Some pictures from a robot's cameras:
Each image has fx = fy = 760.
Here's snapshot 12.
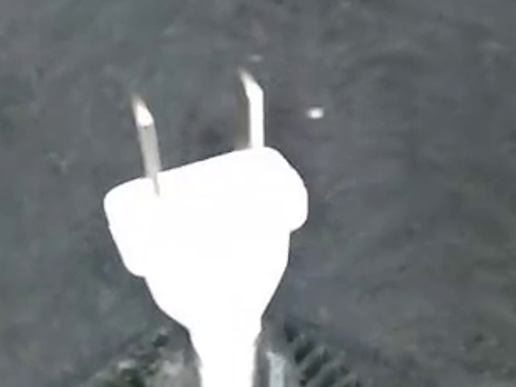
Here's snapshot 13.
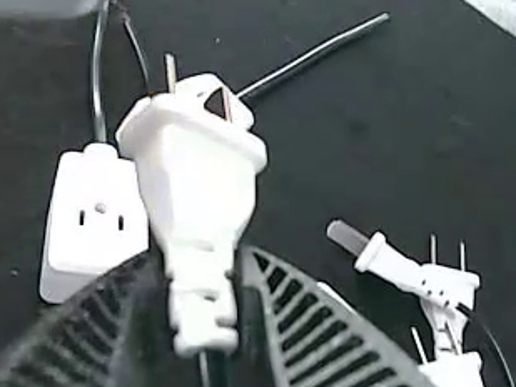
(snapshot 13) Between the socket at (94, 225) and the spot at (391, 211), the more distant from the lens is the spot at (391, 211).
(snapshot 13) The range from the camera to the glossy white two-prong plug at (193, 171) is 12 centimetres.
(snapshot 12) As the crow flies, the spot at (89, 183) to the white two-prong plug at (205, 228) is 2 centimetres.
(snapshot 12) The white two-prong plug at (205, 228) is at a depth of 10 centimetres.
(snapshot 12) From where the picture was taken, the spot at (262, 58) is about 10 centimetres away.
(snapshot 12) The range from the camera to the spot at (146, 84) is 10 centimetres.
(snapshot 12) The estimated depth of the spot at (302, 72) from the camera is 10 centimetres.
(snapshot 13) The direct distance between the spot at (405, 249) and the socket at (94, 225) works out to 12 centimetres.
